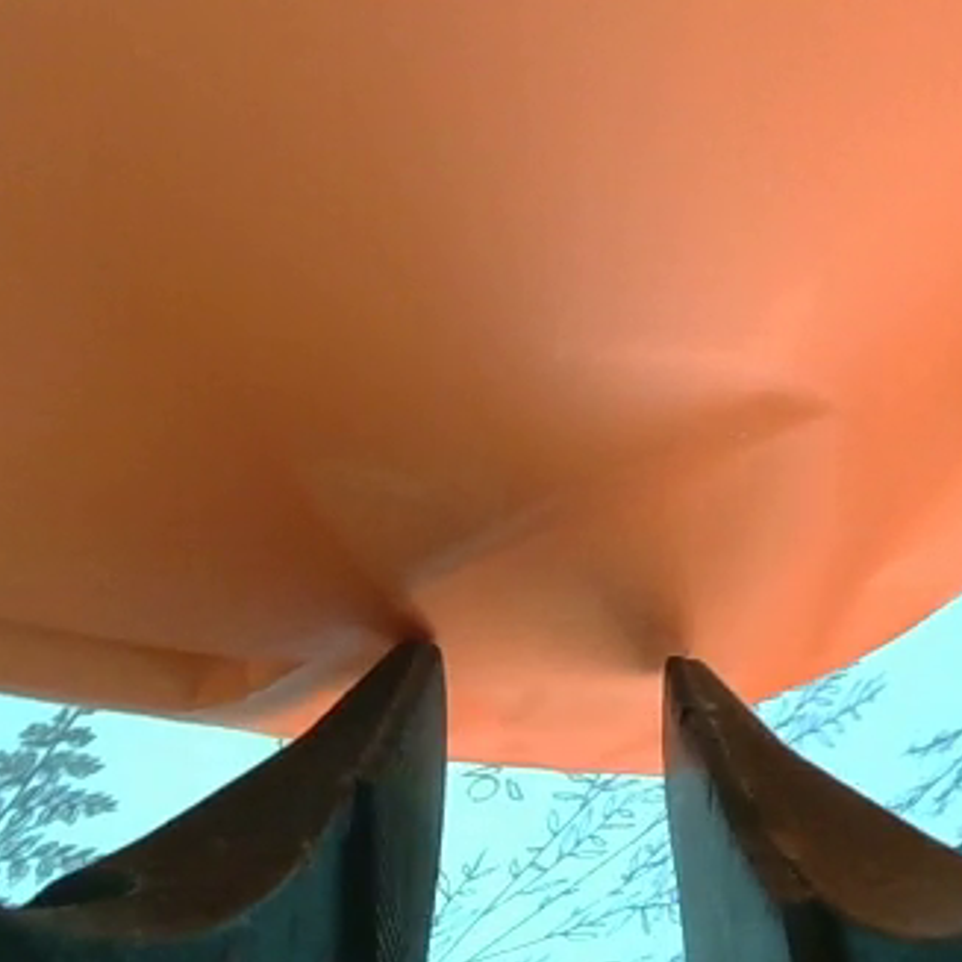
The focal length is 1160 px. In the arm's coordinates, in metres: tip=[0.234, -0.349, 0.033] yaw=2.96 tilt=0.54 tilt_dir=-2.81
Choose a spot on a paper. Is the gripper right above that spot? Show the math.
Paper: pixel (495, 204)
Where the gripper would land: (512, 622)
Offset right in the image ≈ 0.002 m
Offset up in the image ≈ 0.058 m
Image right, in the arm's axes = (cos(yaw), sin(yaw)) = (cos(2.96), sin(2.96)) = (-0.984, 0.181)
Image up, in the arm's axes = (-sin(yaw), cos(yaw)) = (-0.181, -0.984)
Move = offset right × image right + offset up × image up = 0.002 × (-0.984, 0.181) + 0.058 × (-0.181, -0.984) = (-0.012, -0.057) m
Goal = tip + move = (0.234, -0.349) + (-0.012, -0.057) = (0.222, -0.406) m
Length of the move = √((-0.012)² + (-0.057)²) = 0.058 m
Lined up (within 0.02 m)? 0.058 ≥ 0.02, so no
